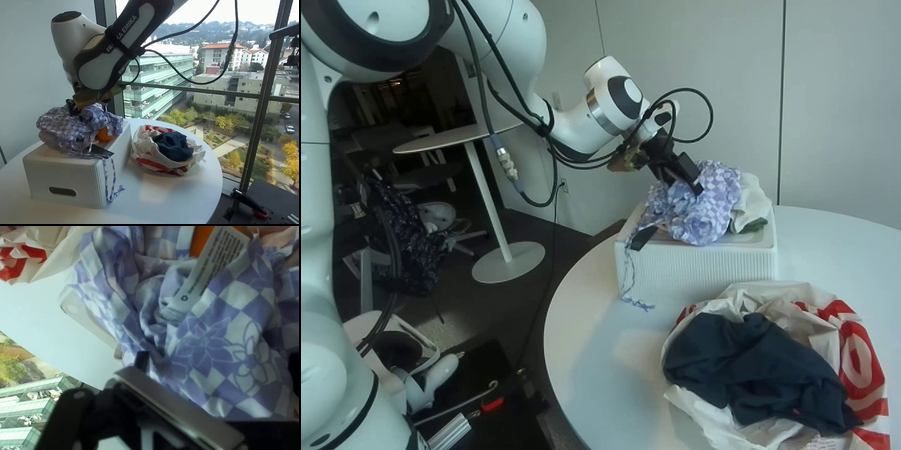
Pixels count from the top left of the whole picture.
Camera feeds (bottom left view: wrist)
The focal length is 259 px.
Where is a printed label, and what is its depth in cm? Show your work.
Location: (209, 263)
Edges: (176, 320), (235, 229)
Apparent size = √((235 - 176)² + (320 - 229)²) = 108 px
Actual size ≈ 5.7 cm
Distance = focal length · actual size / apparent size = 259 · 5.7 / 108 = 13.7 cm
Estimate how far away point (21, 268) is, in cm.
37.4
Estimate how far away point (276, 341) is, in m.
0.148
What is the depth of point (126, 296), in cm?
15.1
